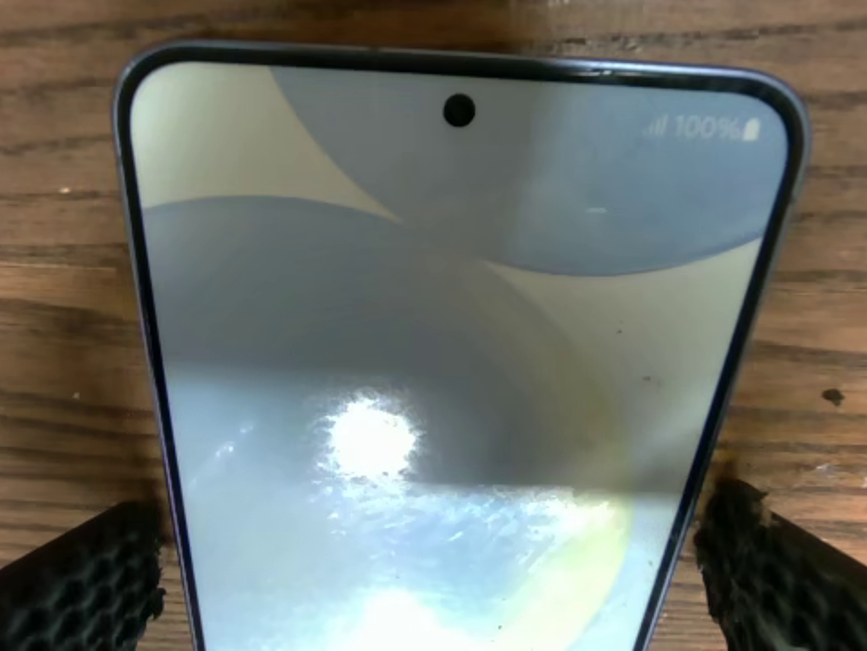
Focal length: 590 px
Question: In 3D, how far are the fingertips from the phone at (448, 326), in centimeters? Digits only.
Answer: 3.9

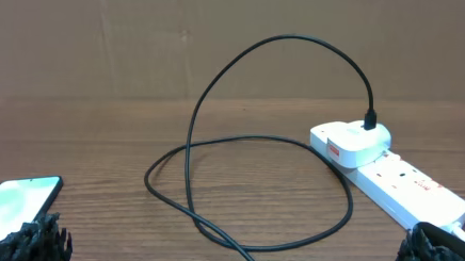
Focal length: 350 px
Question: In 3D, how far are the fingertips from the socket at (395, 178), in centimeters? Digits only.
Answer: 31.5

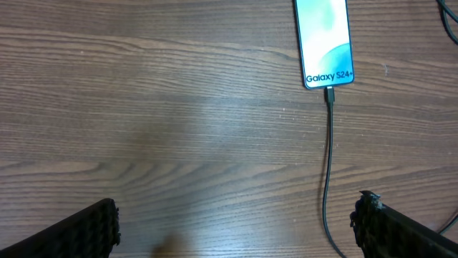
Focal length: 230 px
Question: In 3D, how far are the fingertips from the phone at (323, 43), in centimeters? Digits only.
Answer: 30.6

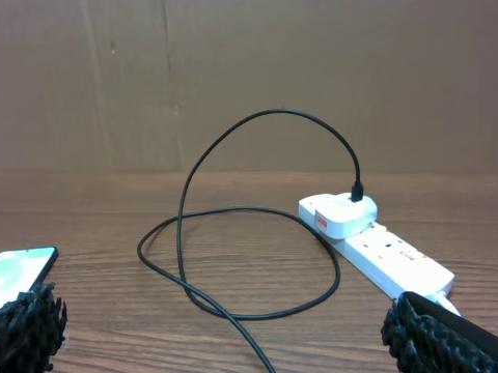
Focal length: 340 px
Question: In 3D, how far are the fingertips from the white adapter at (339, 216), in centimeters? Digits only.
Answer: 30.9

